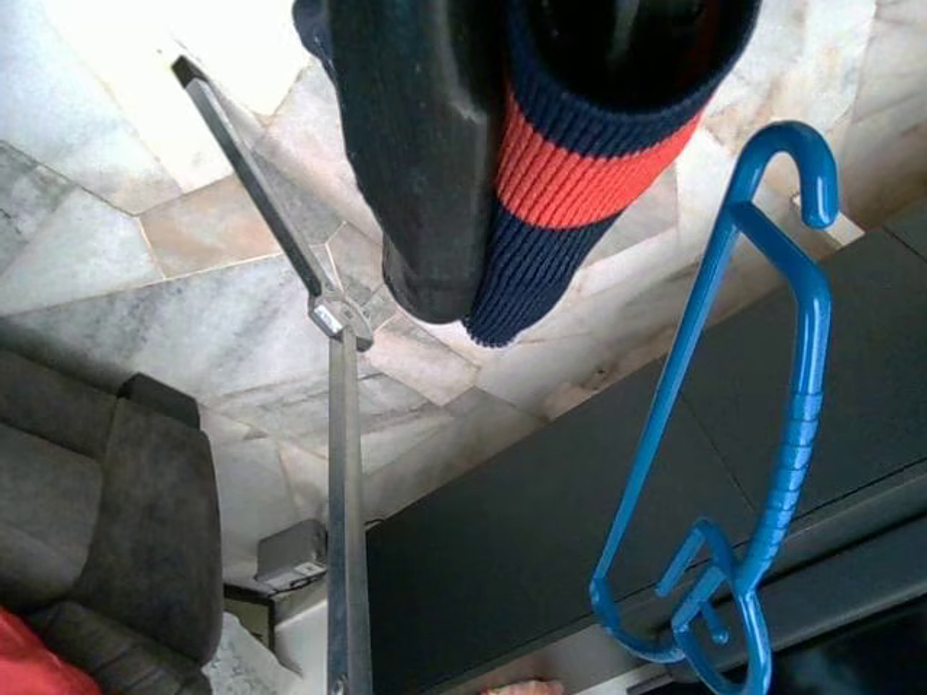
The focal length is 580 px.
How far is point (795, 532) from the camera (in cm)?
68.4
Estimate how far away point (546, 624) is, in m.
0.802
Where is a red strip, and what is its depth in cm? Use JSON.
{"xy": [552, 187], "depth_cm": 6.2}
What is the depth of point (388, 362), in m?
1.052
